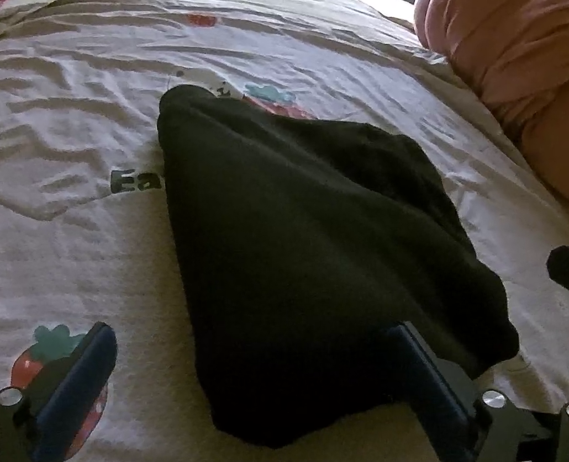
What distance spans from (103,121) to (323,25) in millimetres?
501

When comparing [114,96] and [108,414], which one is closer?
[108,414]

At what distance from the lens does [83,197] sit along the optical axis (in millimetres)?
207

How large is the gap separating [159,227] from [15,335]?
0.12 meters

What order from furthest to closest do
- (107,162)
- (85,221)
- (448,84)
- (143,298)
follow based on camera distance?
(448,84) → (107,162) → (85,221) → (143,298)

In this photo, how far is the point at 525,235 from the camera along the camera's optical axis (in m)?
0.33

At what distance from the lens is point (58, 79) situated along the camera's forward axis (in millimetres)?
278

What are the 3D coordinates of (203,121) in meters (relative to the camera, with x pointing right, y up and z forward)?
(-0.053, 0.073, 0.214)

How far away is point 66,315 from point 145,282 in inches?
2.01

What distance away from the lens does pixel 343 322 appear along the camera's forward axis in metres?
0.12

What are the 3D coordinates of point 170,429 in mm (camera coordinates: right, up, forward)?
(-51, -93, 134)

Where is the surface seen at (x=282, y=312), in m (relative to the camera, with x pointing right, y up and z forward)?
(-0.001, -0.030, 0.126)

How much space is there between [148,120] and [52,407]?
264 mm

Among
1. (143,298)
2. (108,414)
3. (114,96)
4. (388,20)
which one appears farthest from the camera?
(388,20)

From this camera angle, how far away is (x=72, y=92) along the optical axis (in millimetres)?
270

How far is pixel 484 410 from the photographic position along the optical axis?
62mm

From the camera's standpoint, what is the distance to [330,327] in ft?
0.41

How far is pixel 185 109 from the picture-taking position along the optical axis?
0.22 m

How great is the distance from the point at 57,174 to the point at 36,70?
191 mm

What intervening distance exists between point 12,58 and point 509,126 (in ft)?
2.39

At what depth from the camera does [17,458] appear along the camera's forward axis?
38mm

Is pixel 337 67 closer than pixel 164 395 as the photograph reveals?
No

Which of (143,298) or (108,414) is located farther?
(143,298)
